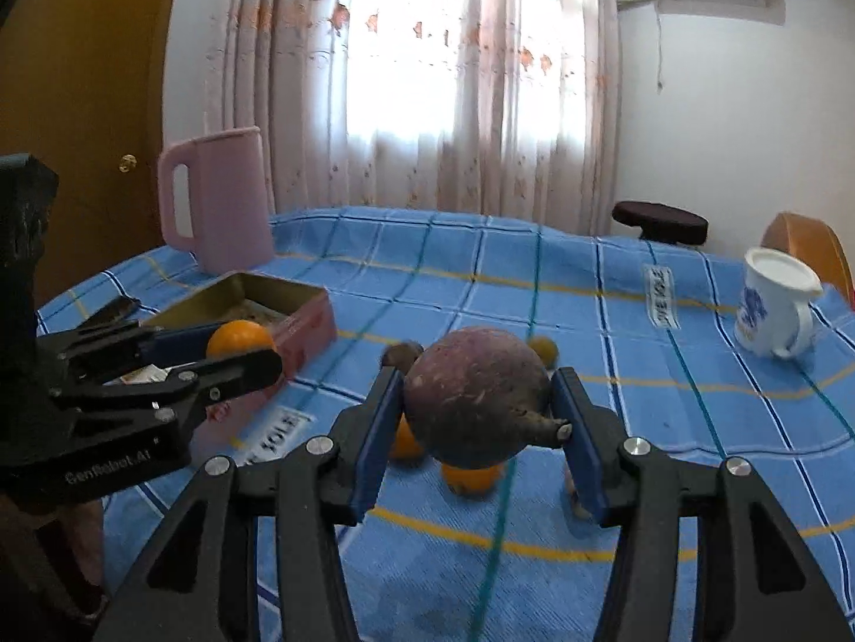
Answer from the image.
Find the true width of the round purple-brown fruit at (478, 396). Around 4.7 centimeters
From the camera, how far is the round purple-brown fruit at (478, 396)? Around 9.9 centimeters
